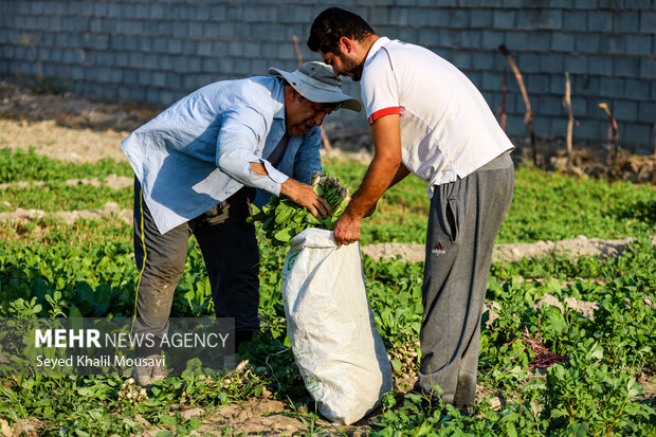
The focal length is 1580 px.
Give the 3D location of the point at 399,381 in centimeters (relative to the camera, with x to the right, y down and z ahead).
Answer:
(37, 85, 823)

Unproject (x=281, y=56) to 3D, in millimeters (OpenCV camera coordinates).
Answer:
(-835, -2937, 28703)

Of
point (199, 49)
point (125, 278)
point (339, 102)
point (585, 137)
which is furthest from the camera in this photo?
point (199, 49)

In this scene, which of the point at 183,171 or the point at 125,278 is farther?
the point at 125,278

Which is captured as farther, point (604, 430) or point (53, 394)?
point (53, 394)

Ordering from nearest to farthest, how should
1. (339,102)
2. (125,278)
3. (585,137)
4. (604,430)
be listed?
(604,430)
(339,102)
(125,278)
(585,137)

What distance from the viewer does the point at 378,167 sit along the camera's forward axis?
265 inches

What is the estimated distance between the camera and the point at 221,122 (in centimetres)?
778

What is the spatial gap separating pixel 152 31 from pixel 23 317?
79.6 ft

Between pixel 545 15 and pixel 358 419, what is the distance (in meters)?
15.8

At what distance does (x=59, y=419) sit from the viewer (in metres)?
7.00

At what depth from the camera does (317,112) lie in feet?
26.1

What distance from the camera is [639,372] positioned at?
8.42m

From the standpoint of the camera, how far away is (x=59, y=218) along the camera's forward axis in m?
14.7

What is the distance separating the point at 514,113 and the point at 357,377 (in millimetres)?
16537

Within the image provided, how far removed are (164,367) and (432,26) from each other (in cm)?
1727

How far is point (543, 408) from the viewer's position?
23.1ft

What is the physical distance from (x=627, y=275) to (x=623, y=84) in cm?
1058

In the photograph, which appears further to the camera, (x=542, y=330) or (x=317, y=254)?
(x=542, y=330)

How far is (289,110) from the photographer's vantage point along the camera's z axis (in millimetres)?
7895

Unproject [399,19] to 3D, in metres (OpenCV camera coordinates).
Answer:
(1.15, -3.21, 25.53)

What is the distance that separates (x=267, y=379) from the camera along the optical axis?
25.9 ft

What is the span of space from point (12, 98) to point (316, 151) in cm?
2815
